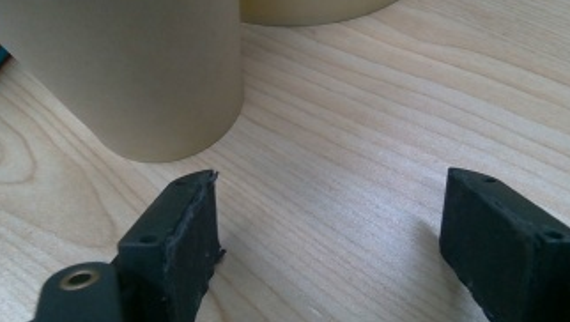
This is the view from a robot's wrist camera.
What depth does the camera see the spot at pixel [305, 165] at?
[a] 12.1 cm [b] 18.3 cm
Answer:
[a]
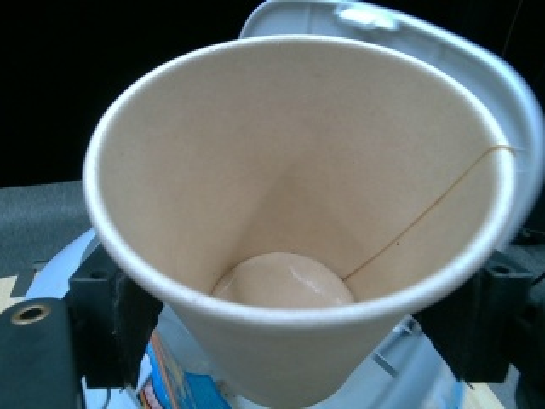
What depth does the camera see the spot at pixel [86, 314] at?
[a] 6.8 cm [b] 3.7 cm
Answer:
[a]
